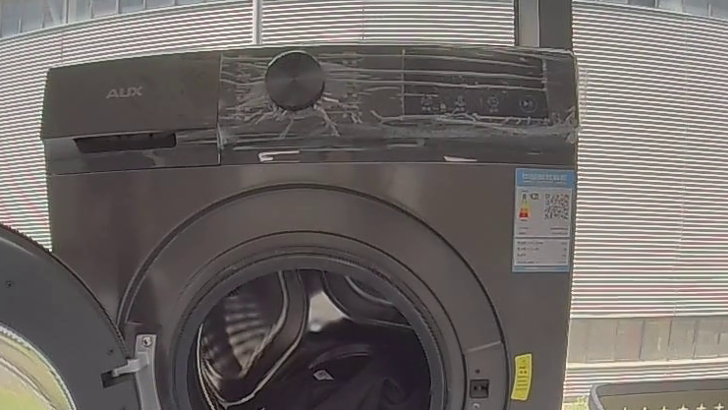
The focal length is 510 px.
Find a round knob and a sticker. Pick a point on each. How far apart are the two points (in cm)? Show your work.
Round knob: at (296, 78), depth ≈ 47.9 cm
Sticker: at (545, 194), depth ≈ 52.3 cm
Gap in the image plane ≈ 27.8 cm
Depth gap = 52.3 − 47.9 = 4.4 cm
Distance = √(gap in the image plane² + depth gap²) = √(27.8² + 4.4²) = 28.1 cm
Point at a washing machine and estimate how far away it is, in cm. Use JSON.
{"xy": [322, 246], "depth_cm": 53.0}
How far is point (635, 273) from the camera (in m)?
1.052
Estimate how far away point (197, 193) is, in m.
0.506
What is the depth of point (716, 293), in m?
1.065
